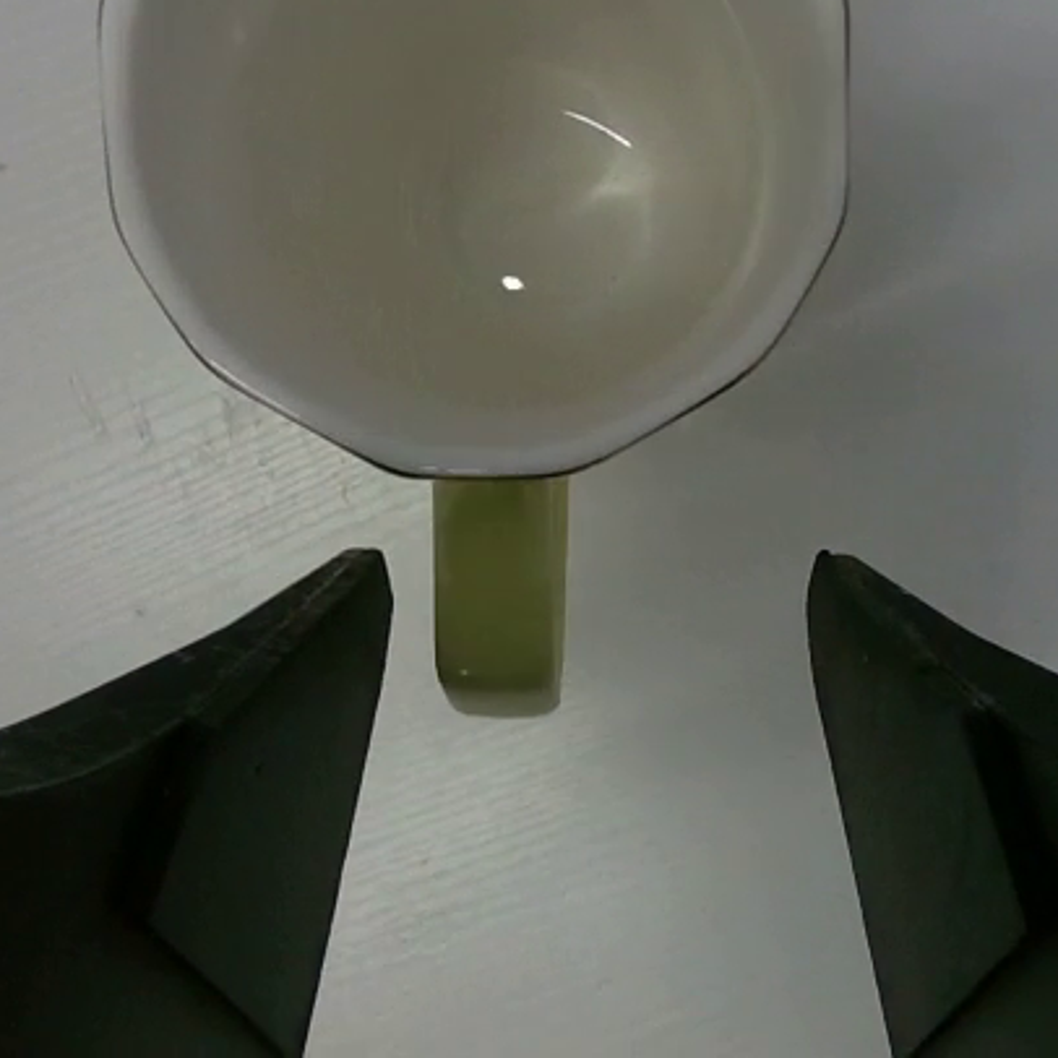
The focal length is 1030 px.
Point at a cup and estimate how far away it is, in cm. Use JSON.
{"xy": [611, 1], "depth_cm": 12.9}
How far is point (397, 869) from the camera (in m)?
0.235
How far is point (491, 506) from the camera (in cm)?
13.6
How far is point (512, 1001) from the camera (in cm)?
23.7
